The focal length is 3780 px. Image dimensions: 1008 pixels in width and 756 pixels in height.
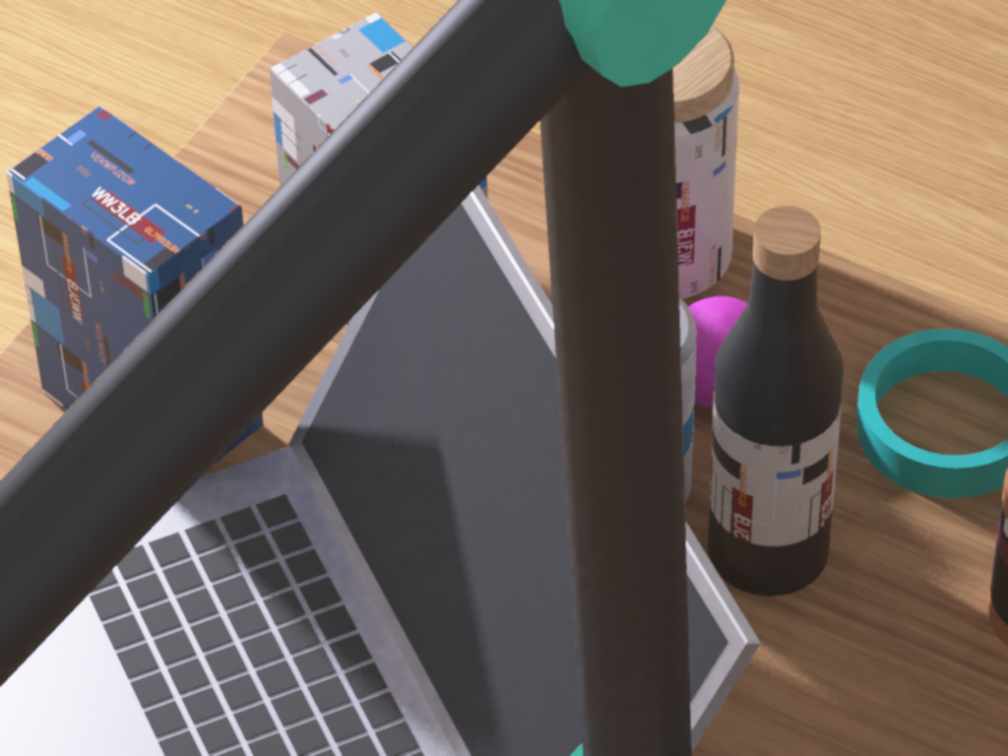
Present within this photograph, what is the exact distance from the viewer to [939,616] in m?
1.840

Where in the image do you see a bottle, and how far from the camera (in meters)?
(776,419), 1.748 meters

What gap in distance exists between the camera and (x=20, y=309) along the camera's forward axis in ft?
9.355

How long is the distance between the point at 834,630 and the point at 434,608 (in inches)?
7.82

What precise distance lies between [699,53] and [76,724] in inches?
17.84

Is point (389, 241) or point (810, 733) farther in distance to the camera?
point (810, 733)

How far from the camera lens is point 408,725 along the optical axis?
178.7cm

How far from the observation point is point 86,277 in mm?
1824

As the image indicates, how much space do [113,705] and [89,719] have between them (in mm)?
14

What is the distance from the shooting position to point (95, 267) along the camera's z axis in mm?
1809

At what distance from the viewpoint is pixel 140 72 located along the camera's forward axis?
301.5 cm

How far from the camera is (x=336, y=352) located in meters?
1.867

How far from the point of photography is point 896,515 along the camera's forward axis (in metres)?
1.882

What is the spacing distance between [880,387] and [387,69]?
0.298 metres

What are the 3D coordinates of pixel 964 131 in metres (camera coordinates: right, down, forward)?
(0.360, -0.193, 2.958)

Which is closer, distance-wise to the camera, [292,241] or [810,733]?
[292,241]

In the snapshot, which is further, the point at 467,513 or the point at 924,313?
the point at 924,313

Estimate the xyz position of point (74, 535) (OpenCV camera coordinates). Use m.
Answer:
(-0.129, 0.047, 1.136)
